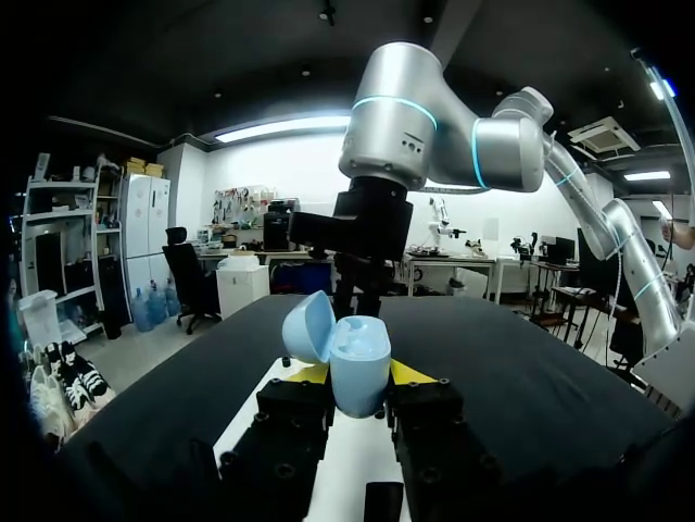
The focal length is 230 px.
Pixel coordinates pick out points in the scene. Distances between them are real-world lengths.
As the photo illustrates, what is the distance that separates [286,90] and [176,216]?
2.38 m

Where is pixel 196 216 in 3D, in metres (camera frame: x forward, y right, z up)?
(2.905, -2.708, 0.922)

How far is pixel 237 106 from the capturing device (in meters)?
2.27

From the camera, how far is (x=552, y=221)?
9.108 feet

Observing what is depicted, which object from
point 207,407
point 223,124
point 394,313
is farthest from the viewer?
point 223,124

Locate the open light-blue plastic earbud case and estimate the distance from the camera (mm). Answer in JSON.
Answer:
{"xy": [358, 364], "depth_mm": 89}

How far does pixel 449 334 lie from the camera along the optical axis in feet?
1.32

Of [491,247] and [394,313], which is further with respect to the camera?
[491,247]

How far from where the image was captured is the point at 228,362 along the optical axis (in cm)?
27.4

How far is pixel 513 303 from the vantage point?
9.827 feet

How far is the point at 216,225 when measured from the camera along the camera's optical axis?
3.01m

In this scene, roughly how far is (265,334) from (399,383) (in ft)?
1.18

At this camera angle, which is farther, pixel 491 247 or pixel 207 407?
pixel 491 247

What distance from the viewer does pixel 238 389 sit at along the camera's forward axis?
220 millimetres

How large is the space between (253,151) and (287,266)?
6.480ft

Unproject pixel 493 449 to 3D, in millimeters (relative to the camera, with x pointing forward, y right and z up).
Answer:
(135, 117, -158)

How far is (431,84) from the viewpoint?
17.5 centimetres

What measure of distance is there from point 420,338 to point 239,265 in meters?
2.08
